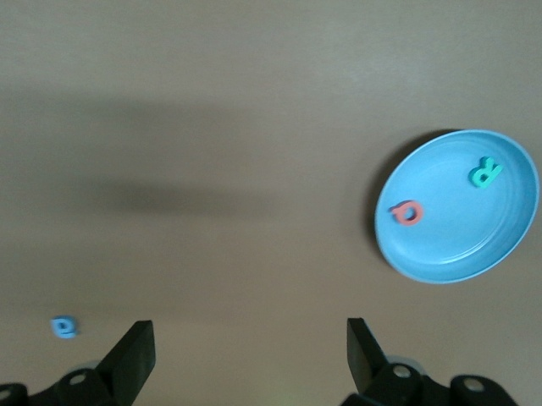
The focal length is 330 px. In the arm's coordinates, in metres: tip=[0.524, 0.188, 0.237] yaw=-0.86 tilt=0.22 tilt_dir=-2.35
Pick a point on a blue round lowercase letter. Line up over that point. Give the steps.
Blue round lowercase letter: pixel (64, 326)
Going straight down, the gripper lands at: (257, 186)
Error right in the picture: about -0.266 m
Error up in the picture: about -0.192 m
Picture right, in the arm's axes = (cos(yaw), sin(yaw)) = (cos(-0.86), sin(-0.86)) = (0.652, -0.758)
Picture up, in the arm's axes = (-sin(yaw), cos(yaw)) = (0.758, 0.652)
Move = error right * picture right + error up * picture up = -0.266 * (0.652, -0.758) + (-0.192) * (0.758, 0.652) = (-0.319, 0.076) m
New position = tip + move = (0.524, 0.188) + (-0.319, 0.076) = (0.205, 0.264) m
Length of the move = sqrt((-0.319)^2 + 0.076^2) = 0.328 m
Lined up to begin with (within 0.02 m)? 0.328 >= 0.02, so no
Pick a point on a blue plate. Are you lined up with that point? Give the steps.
Blue plate: pixel (449, 245)
Going straight down, the gripper lands at: (257, 186)
Error right in the picture: about 0.248 m
Error up in the picture: about -0.084 m
Picture right, in the arm's axes = (cos(yaw), sin(yaw)) = (cos(-0.86), sin(-0.86)) = (0.652, -0.758)
Picture up, in the arm's axes = (-sin(yaw), cos(yaw)) = (0.758, 0.652)
Move = error right * picture right + error up * picture up = 0.248 * (0.652, -0.758) + (-0.084) * (0.758, 0.652) = (0.098, -0.243) m
New position = tip + move = (0.524, 0.188) + (0.098, -0.243) = (0.622, -0.055) m
Length of the move = sqrt(0.098^2 + (-0.243)^2) = 0.262 m
Lined up (within 0.02 m)? 0.262 >= 0.02, so no
